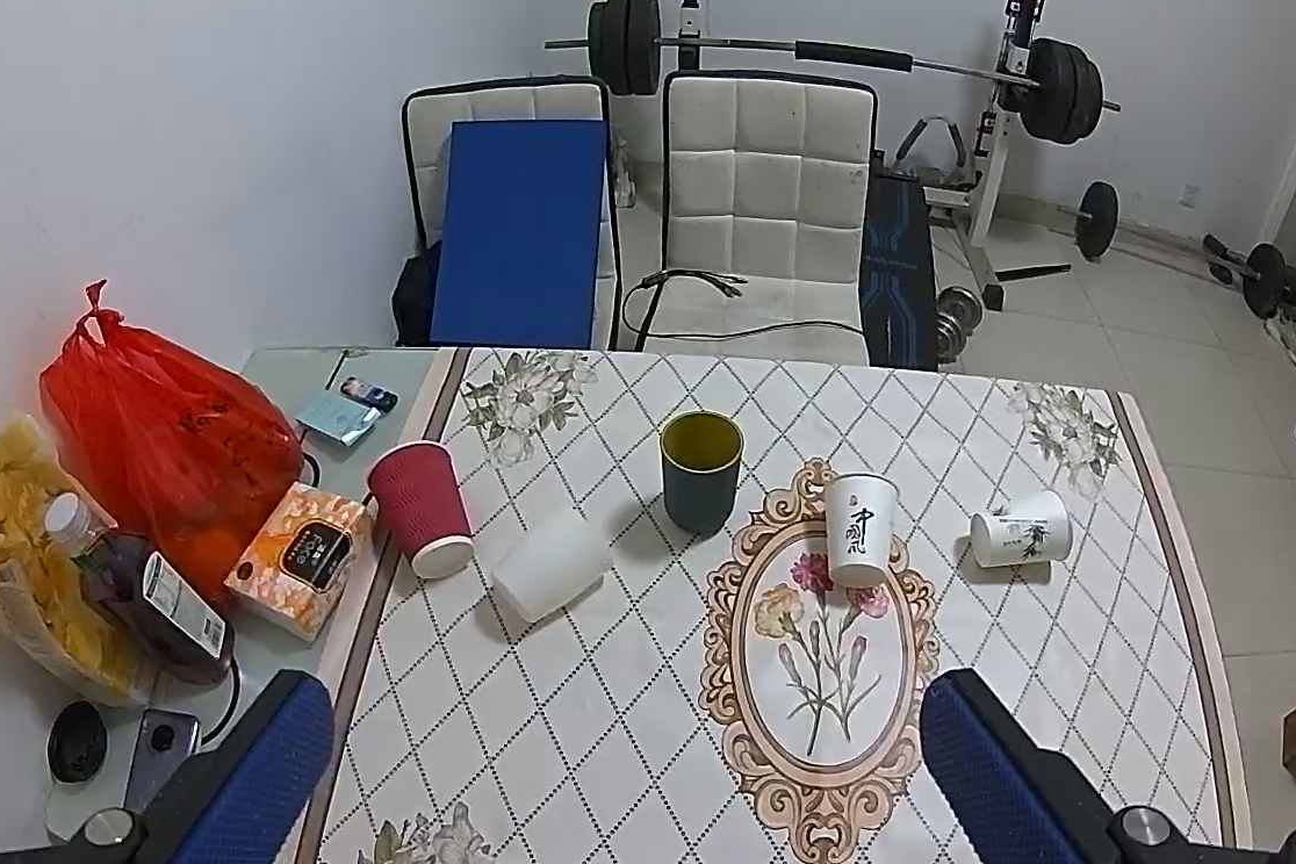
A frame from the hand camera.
Question: If the dark green cup at pixel (699, 443) stays put and the bottle at pixel (131, 584) is nudged sideways toward it, is the bottle at pixel (131, 584) nudged left or right?
Answer: right

Question: If I add a logo on one half, which half makes it overlap the red plastic bag at pixel (189, 458), right or left?
Answer: left

Question: From the camera's view, does putting your hand on the right side of the plain white cup at pixel (558, 558) and pushing move the plain white cup at pixel (558, 558) toward the bottle at pixel (131, 584)?
Answer: yes

